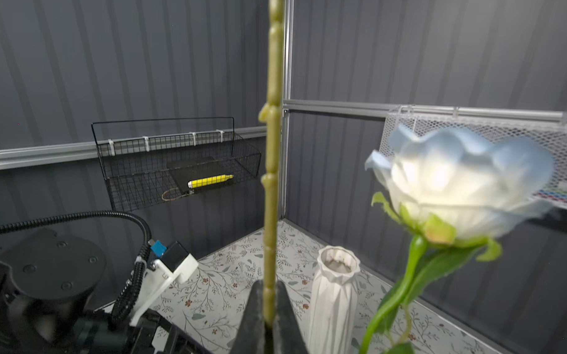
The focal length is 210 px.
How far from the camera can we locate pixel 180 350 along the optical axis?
0.203 m

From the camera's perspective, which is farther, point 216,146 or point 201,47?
point 216,146

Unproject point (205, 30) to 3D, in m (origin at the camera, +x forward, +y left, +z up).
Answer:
(0.568, 0.221, 0.389)

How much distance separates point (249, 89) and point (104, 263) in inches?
25.41

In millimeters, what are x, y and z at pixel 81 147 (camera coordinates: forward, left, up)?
(427, 446, 60)

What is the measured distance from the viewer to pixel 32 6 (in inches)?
13.55

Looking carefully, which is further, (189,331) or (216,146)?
(216,146)

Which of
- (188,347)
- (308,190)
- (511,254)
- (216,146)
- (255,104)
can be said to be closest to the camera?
(188,347)

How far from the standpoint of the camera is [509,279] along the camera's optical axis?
0.485m

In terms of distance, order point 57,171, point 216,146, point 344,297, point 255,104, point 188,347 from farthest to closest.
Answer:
point 255,104 > point 216,146 > point 57,171 > point 344,297 > point 188,347

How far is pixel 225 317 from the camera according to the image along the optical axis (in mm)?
507

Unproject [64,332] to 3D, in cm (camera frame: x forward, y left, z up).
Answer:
(16.6, 18.7, -12.4)

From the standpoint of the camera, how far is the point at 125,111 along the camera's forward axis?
0.482 metres

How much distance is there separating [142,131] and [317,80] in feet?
1.828

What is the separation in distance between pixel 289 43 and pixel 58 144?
71.9 cm

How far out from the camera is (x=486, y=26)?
0.424m

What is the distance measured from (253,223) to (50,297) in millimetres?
766

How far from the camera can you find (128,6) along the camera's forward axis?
438 mm

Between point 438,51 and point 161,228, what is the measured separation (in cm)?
83.6

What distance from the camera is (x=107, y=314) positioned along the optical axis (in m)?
0.215

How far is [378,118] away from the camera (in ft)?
1.969

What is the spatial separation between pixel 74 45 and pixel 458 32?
0.792 meters

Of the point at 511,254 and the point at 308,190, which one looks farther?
the point at 308,190
